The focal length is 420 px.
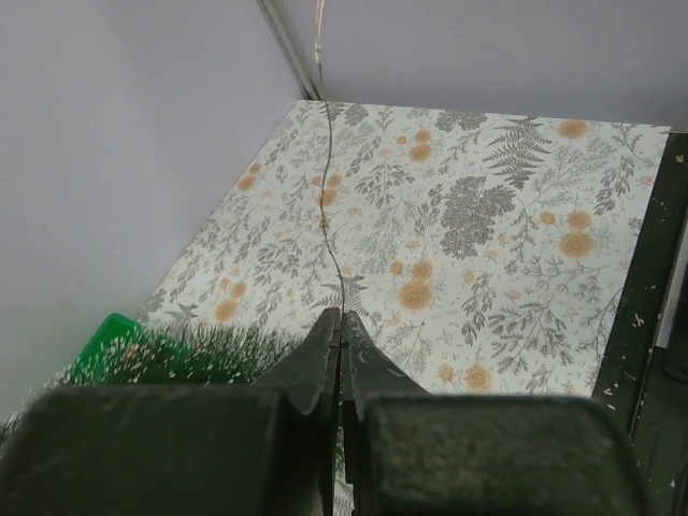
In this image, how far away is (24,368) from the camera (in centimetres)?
62.5

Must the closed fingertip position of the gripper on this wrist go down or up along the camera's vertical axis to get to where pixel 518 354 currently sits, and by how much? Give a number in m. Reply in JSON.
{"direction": "down", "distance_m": 0.091}

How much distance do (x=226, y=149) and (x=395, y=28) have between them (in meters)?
0.386

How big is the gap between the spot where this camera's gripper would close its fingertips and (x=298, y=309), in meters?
0.502

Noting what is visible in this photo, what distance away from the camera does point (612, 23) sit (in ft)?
1.825

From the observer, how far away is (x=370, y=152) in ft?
2.553

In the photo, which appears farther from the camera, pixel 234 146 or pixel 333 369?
pixel 234 146

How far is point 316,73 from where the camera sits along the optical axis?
909 millimetres

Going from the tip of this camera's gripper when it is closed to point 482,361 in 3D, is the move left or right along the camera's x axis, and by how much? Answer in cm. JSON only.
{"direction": "right", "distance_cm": 16.8}

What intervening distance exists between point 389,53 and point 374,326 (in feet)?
1.680

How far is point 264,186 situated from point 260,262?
185mm

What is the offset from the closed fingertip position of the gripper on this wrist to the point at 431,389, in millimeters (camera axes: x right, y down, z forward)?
(107, 136, 361)

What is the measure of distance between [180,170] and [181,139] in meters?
0.055

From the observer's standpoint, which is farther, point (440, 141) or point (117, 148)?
point (440, 141)

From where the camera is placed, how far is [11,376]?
613 millimetres

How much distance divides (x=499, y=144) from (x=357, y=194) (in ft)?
0.809

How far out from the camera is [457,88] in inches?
29.87

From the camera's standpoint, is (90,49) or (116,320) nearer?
(90,49)

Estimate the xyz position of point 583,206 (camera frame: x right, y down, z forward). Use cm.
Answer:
(32.6, -7.5, 57.0)

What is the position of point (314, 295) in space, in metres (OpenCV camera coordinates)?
(-0.048, 0.051, 0.647)

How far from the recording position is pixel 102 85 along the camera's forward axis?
61.4 cm

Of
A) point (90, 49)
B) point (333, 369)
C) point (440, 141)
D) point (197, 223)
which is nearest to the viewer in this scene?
point (333, 369)

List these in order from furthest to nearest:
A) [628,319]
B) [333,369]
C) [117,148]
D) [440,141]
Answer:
[440,141] → [117,148] → [628,319] → [333,369]

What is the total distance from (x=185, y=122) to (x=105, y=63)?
15.3cm

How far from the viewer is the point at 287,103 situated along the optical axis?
0.934 m

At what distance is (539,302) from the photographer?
522mm

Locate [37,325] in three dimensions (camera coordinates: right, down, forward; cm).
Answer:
(-46.4, 9.5, 62.3)
